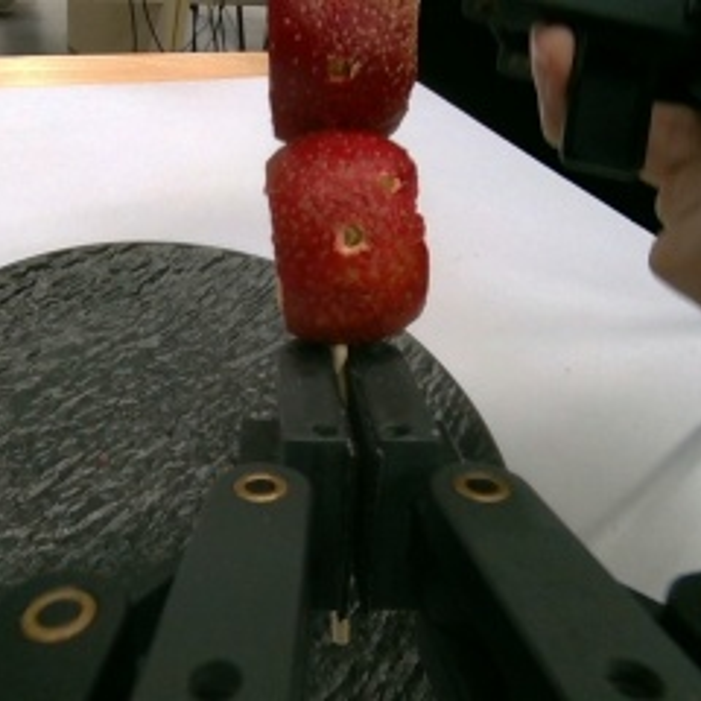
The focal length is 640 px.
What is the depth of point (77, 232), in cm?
29.6
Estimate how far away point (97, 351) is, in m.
0.230
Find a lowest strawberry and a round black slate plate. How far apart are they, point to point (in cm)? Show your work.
Lowest strawberry: at (340, 173), depth ≈ 8.7 cm
Round black slate plate: at (24, 448), depth ≈ 19.4 cm
Offset in the image plane ≈ 10.1 cm
Depth offset = 19.4 − 8.7 = 10.7 cm
Total distance = √(offset in the image plane² + depth offset²) = √(10.1² + 10.7²) = 14.7 cm
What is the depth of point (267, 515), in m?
0.066
